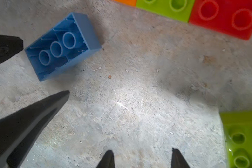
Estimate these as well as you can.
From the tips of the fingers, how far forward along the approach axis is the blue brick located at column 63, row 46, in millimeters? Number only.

72

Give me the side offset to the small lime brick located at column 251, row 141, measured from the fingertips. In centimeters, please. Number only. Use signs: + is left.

-7.5

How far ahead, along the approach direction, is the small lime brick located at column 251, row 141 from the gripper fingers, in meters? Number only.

0.014

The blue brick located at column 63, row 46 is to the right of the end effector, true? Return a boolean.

False

